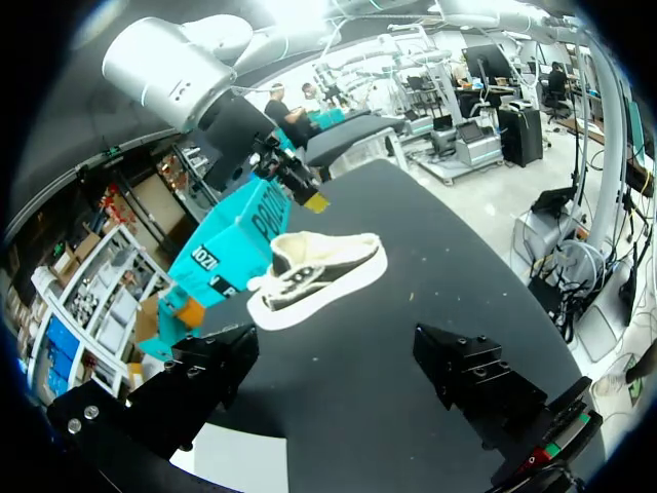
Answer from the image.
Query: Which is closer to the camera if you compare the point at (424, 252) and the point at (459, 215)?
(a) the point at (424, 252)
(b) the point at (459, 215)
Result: a
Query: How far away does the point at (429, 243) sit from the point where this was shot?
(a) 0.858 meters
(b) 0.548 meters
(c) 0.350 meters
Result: c
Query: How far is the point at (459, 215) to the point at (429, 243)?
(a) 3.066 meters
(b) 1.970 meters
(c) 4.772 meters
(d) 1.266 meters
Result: d
